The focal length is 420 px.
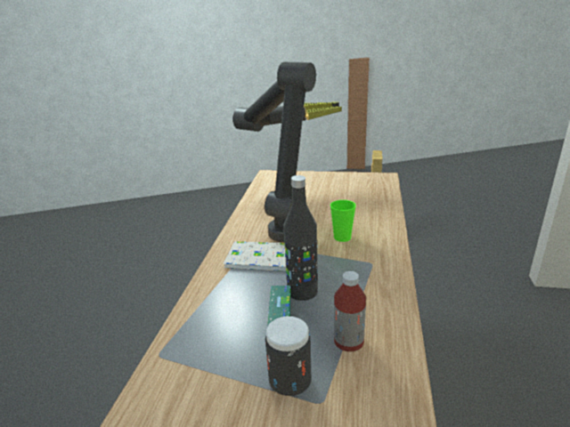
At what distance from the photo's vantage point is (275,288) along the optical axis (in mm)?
991

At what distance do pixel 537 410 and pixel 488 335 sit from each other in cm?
38.3

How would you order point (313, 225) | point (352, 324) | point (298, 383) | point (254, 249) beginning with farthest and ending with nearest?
point (254, 249) → point (313, 225) → point (352, 324) → point (298, 383)

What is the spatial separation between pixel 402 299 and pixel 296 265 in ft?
0.875

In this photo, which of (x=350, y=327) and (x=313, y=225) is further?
(x=313, y=225)

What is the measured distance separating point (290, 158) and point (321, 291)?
38.8 cm

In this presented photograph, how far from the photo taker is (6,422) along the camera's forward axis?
1.599 m

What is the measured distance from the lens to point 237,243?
1235 mm

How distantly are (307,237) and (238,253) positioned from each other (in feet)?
1.027

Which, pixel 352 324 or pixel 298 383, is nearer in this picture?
pixel 298 383

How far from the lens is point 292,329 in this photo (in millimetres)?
746

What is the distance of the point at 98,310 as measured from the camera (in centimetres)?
217.0

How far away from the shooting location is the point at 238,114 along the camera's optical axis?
1.451 metres

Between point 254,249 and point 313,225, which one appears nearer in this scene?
point 313,225

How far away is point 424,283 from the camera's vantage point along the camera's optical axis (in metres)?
2.239

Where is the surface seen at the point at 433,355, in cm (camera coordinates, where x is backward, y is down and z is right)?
(-179.5, 60.3, 62.9)

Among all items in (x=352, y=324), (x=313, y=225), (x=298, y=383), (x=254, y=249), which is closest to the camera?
(x=298, y=383)

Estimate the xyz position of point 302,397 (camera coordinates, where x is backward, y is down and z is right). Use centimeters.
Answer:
(-76.8, 33.4, 3.2)

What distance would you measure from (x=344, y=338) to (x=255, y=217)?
64.9cm

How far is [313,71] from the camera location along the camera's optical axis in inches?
46.13

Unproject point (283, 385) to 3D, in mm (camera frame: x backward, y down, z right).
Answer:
(-754, 307, -2)

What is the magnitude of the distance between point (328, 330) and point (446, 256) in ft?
5.746

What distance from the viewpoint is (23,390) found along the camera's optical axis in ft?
5.674
